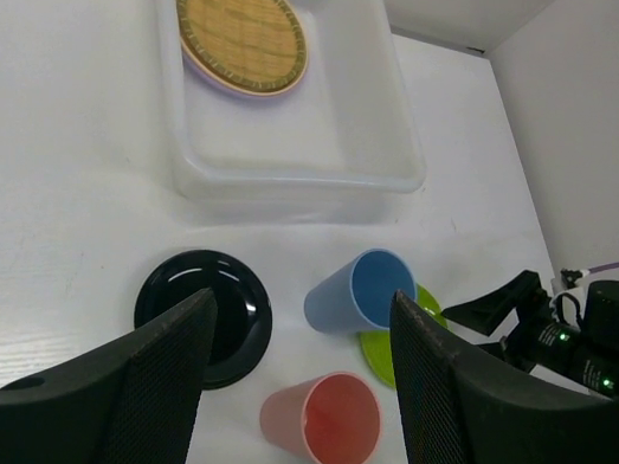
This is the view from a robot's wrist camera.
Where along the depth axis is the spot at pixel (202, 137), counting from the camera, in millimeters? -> Close to 581 millimeters.
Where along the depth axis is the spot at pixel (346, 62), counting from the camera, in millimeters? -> Close to 683 millimeters.
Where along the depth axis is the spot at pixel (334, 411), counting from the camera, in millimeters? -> Close to 483 millimeters.
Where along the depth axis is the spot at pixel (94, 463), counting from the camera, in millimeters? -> Close to 69 millimeters.
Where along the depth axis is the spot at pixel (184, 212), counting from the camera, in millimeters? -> Close to 541 millimeters.
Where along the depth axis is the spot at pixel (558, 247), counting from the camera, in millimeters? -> Close to 868 millimeters.
